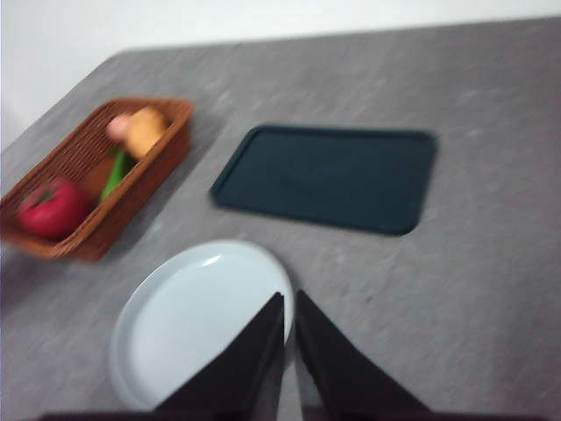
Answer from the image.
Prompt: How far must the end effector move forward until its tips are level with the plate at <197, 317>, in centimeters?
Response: Estimated 23.3 centimeters.

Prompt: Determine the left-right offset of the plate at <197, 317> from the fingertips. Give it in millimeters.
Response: Best guess: 92 millimeters left.

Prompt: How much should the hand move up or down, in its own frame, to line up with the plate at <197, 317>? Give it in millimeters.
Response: Shift 177 millimeters down.

